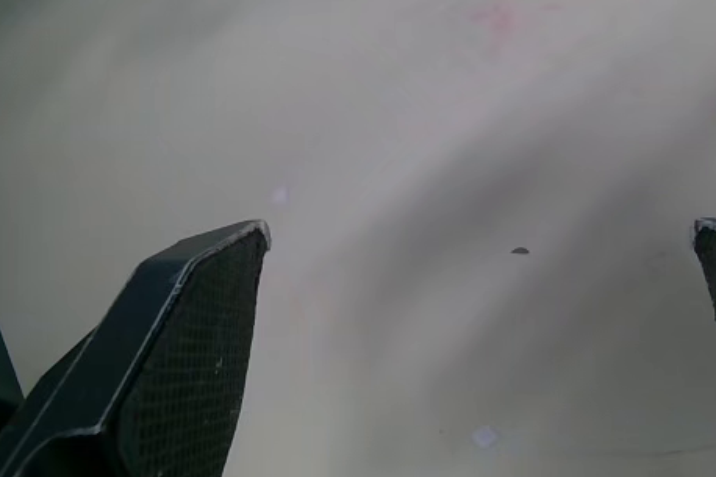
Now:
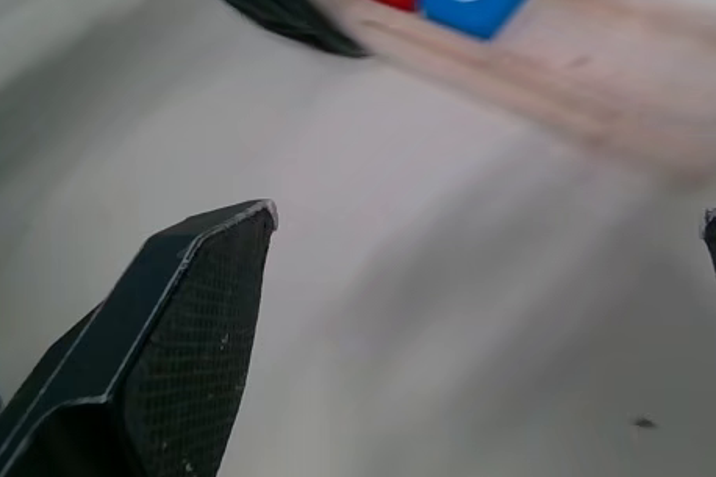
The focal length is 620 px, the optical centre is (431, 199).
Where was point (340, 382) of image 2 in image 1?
[267, 216]
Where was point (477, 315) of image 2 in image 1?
[388, 160]
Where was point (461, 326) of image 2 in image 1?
[374, 169]
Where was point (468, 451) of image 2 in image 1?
[369, 267]
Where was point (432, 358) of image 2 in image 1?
[347, 196]
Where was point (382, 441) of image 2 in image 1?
[299, 261]
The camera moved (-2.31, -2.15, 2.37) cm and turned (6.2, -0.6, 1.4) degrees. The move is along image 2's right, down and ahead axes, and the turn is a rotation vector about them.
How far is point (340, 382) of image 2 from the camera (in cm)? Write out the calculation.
Same point in image 1: (267, 216)
Lens distortion: small
Without the rotation = (267, 216) rotated by (-6.2, 0.6, -1.4) degrees = (274, 287)
Disparity in y = 287 - 382 = -95 px
Pixels from centre = 287 - 199 = 88 px
Depth = (focal length * move down - pixels from centre * move ahead) / disparity = (620 * (-2.15) - 88 * 2.37) / (-95) = (-1333 - 208.56) / (-95) = -1541.56 / (-95) = 16.2 cm
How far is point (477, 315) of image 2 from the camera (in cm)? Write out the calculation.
Same point in image 1: (388, 160)
Lens distortion: small
Without the rotation = (388, 160) rotated by (-6.2, 0.6, -1.4) degrees = (394, 228)
Disparity in y = 228 - 315 = -87 px
Pixels from centre = 228 - 199 = 29 px
Depth = (focal length * move down - pixels from centre * move ahead) / disparity = (620 * (-2.15) - 29 * 2.37) / (-87) = (-1333 - 68.73) / (-87) = -1401.73 / (-87) = 16.1 cm
